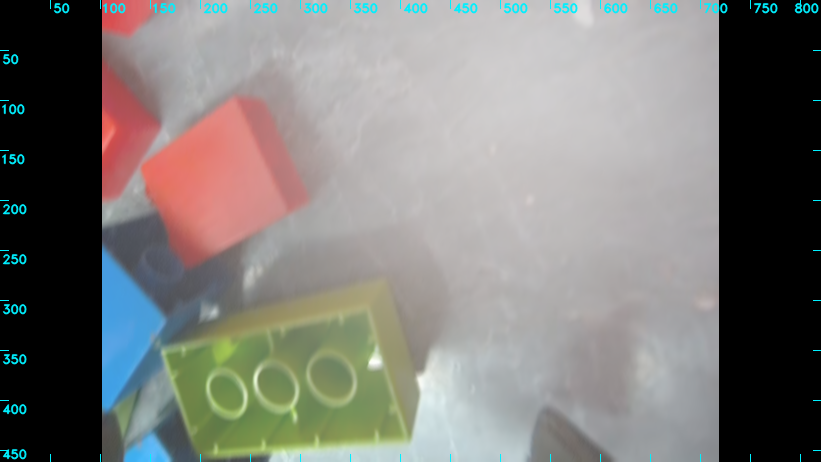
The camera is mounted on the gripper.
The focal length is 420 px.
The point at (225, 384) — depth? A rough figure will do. 4 inches.
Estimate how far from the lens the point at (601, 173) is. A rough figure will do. 4 inches.
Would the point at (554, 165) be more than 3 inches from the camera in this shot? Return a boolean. True
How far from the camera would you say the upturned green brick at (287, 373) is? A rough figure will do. 4 inches.
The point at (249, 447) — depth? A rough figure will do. 4 inches.
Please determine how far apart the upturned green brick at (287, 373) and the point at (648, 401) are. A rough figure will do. 3 inches.
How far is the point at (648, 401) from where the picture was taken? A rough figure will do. 5 inches.
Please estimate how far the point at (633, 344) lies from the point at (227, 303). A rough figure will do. 4 inches.
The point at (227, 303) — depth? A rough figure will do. 5 inches.
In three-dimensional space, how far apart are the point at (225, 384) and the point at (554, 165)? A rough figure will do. 4 inches.
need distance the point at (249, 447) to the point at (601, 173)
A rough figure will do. 4 inches.
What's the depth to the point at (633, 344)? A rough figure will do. 4 inches.
